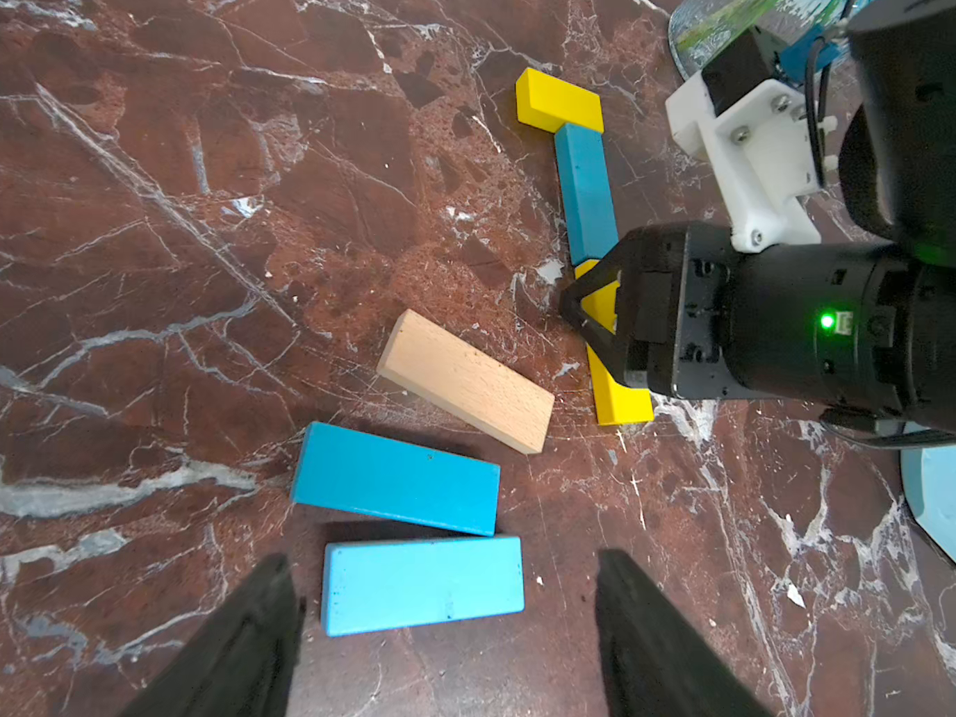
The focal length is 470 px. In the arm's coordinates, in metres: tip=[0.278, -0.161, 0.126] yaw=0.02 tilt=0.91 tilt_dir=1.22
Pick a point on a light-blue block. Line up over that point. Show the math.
Light-blue block: at (431, 581)
Spot straight below the gripper: (325, 536)
Gap right in the picture ≈ 0.042 m
Gap up in the picture ≈ -0.016 m
Picture right, in the arm's axes = (cos(yaw), sin(yaw)) = (cos(0.02), sin(0.02)) = (1.000, 0.020)
Picture up, in the arm's axes = (-sin(yaw), cos(yaw)) = (-0.020, 1.000)
Move = gap right · picture right + gap up · picture up = 0.042 · (1.000, 0.020) + (-0.016) · (-0.020, 1.000) = (0.042, -0.015) m
New position = tip + move = (0.278, -0.161) + (0.042, -0.015) = (0.320, -0.176) m
Distance to move = √(0.042² + (-0.015)²) = 0.045 m
Lined up to begin with (within 0.02 m)? 0.045 ≥ 0.02, so no
